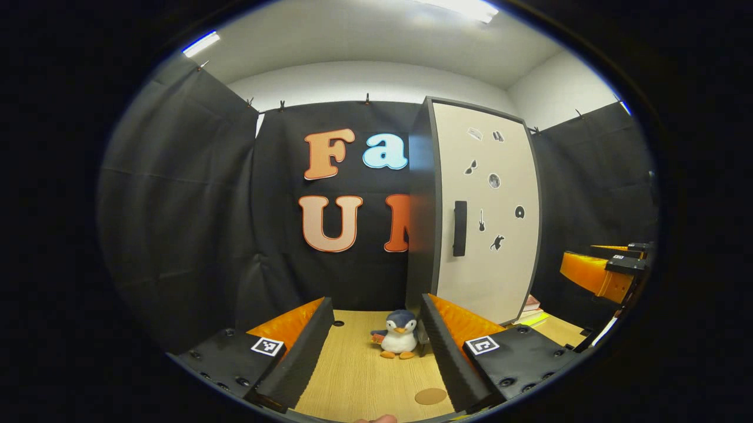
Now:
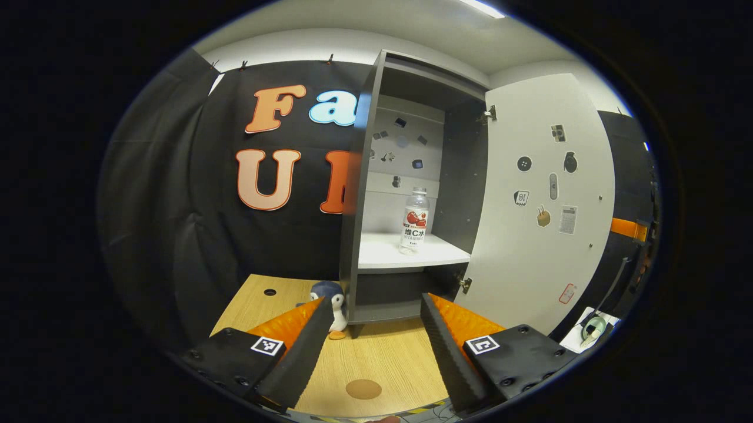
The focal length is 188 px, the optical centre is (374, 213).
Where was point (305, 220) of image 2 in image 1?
[370, 258]
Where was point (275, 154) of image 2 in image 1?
[338, 200]
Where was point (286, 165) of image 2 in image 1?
[350, 211]
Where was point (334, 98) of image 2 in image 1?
[382, 142]
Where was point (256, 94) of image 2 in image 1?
[307, 139]
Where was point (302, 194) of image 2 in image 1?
[367, 236]
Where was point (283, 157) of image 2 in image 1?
[346, 203]
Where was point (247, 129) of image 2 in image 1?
[306, 176]
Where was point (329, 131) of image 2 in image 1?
[384, 176]
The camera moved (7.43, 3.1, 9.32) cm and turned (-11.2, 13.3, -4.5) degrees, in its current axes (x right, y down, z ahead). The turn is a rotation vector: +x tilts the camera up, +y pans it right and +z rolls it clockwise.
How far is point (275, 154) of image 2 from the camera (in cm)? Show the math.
In image 1: (338, 200)
Lens distortion: too large to triangulate
Depth ≈ 71.4 cm
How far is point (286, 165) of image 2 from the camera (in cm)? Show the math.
In image 1: (350, 211)
Lens distortion: too large to triangulate
Depth ≈ 73.8 cm
